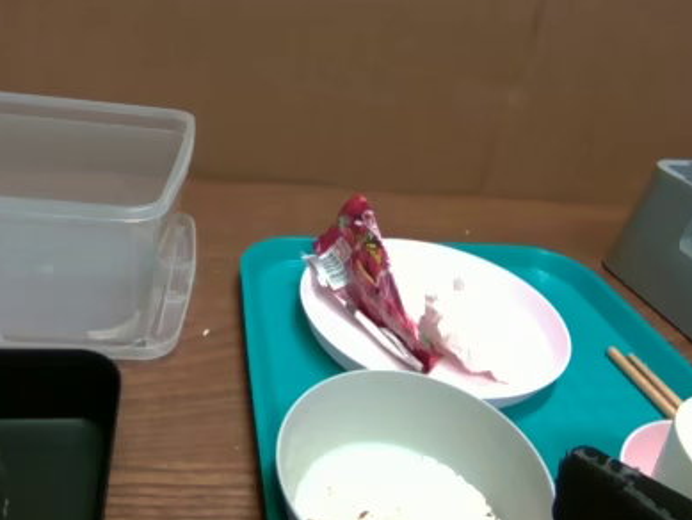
[INFO] sensor-to-point at x=571, y=271 distance: 0.524 meters
[INFO] sensor-to-point at x=0, y=45 distance: 0.493 meters
[INFO] sensor-to-point at x=356, y=241 distance: 0.410 meters
[INFO] sensor-to-point at x=488, y=114 distance: 0.628 meters
[INFO] sensor-to-point at x=484, y=430 distance: 0.296 meters
[INFO] sensor-to-point at x=527, y=132 distance: 0.649 meters
[INFO] the point at x=495, y=161 depth value: 0.660 meters
[INFO] dist the point at x=488, y=114 to the point at x=356, y=241: 0.294 meters
